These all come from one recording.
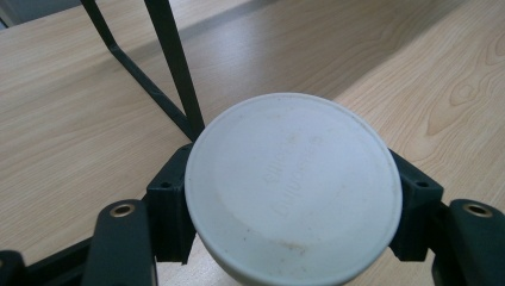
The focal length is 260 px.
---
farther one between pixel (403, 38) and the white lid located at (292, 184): Pixel (403, 38)
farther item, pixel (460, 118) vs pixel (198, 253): Pixel (460, 118)
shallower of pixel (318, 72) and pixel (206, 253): Pixel (206, 253)
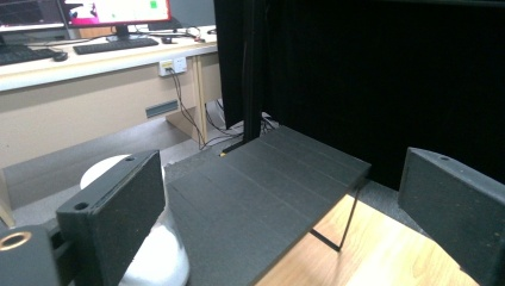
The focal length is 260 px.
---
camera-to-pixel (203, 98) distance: 175.0 cm
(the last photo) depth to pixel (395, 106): 107.7 cm
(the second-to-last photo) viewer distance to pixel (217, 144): 8.4 cm
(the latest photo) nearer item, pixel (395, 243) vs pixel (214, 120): Pixel (395, 243)
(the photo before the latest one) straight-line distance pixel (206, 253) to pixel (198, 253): 0.6 cm
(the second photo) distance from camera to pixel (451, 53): 88.4 cm
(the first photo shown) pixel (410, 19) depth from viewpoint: 34.1 cm
